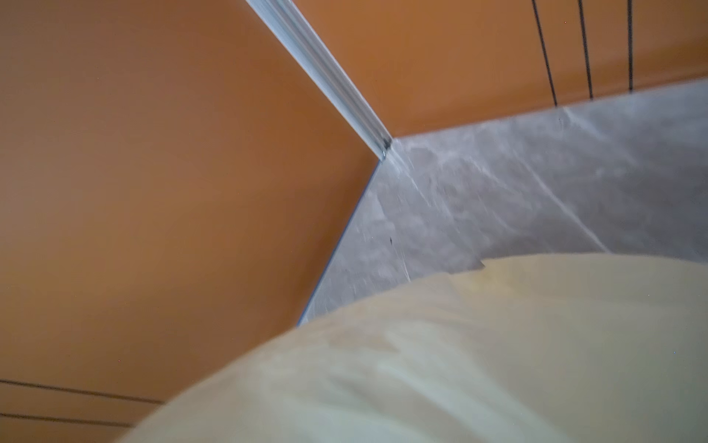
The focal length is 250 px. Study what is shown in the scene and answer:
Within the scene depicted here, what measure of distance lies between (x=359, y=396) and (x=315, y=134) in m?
0.512

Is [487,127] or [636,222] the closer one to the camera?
[636,222]

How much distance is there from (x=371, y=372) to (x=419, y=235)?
0.229m

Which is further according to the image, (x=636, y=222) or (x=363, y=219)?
(x=363, y=219)

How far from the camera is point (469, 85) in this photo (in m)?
0.409

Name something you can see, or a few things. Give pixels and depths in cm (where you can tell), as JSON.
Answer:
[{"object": "orange wall", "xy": [172, 192], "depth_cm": 39.0}, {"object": "plastic bag", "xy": [460, 364]}]

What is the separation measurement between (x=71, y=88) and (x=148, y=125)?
83 millimetres

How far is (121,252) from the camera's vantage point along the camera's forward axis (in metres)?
0.359

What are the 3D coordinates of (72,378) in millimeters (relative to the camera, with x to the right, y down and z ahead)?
(-373, 210, 340)

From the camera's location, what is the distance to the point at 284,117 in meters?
0.487

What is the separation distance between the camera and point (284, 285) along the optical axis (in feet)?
1.685

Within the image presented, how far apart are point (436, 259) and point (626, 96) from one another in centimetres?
28.5

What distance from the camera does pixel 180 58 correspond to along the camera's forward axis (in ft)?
1.251

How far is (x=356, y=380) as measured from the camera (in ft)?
0.239

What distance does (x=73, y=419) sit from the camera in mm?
344

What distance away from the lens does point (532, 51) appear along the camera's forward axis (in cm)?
32.7

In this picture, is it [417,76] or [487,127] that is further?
[417,76]

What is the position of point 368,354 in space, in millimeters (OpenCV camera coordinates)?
(20, 115, 218)
